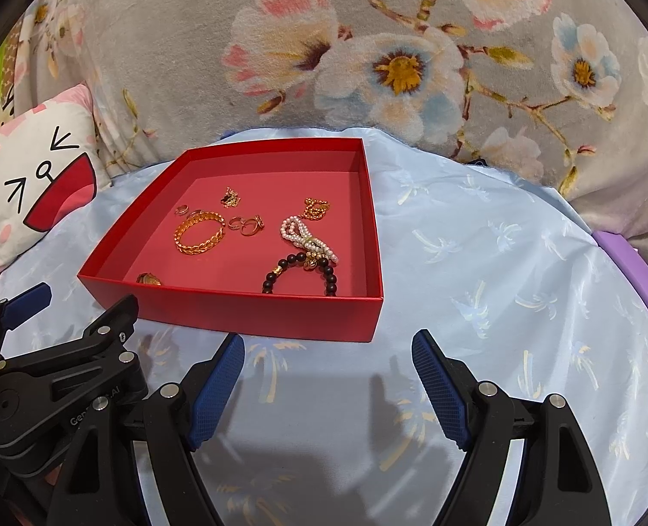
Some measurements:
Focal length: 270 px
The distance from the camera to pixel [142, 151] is 0.416 m.
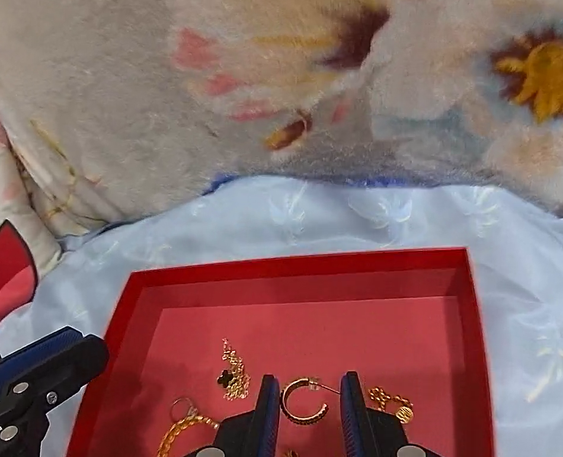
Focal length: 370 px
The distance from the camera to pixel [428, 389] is 0.187 m.
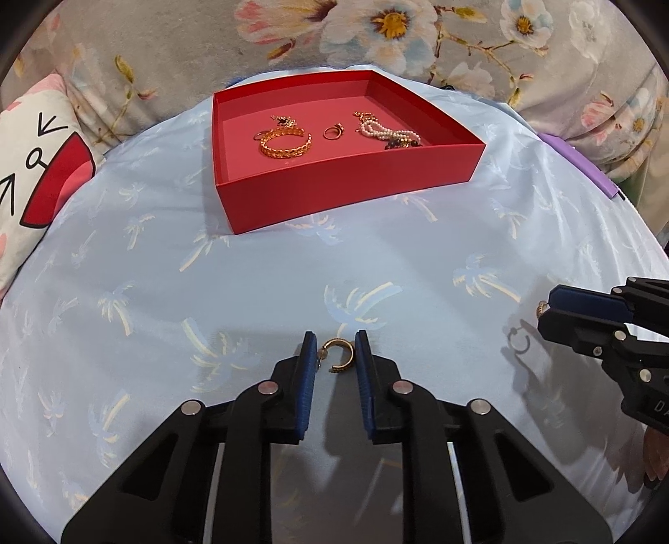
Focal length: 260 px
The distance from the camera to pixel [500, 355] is 0.120 m.
